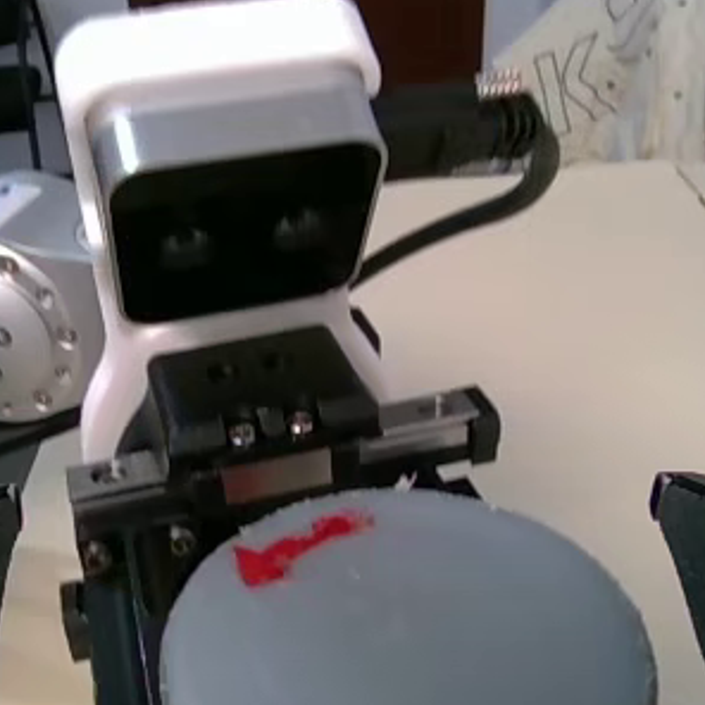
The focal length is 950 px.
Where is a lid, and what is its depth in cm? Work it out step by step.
Pixel: (410, 701)
Endpoints: (163, 700), (653, 700)
Apparent span = 653 − 163 = 490 px
Physical span ≈ 4.8 cm
Distance = focal length × physical span / apparent span = 950 × 4.8 / 490 = 9.3 cm
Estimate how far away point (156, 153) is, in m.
0.137
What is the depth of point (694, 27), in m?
1.093
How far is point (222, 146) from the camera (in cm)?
13.8
